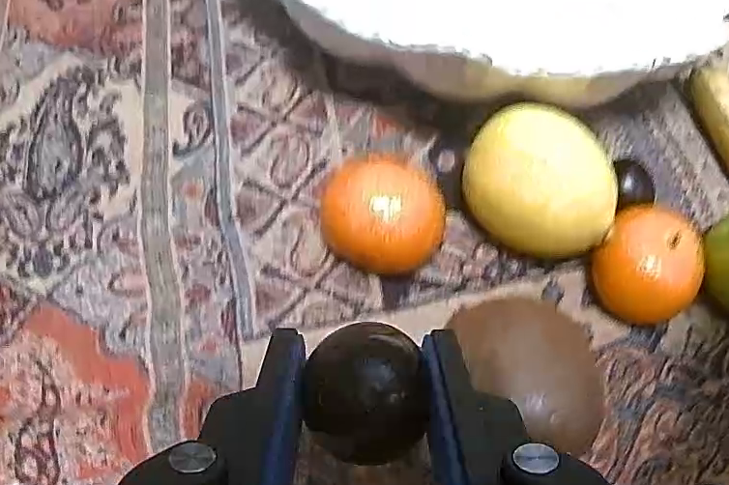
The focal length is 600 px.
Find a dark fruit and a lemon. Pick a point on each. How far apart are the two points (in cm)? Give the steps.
Dark fruit: at (366, 392), depth ≈ 10.4 cm
Lemon: at (539, 183), depth ≈ 20.5 cm
Gap in the image plane ≈ 7.4 cm
Depth gap = 20.5 − 10.4 = 10.1 cm
Total distance = √(gap in the image plane² + depth gap²) = √(7.4² + 10.1²) = 12.5 cm
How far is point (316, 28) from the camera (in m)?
0.237
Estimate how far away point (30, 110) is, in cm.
27.1
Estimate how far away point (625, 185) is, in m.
0.234
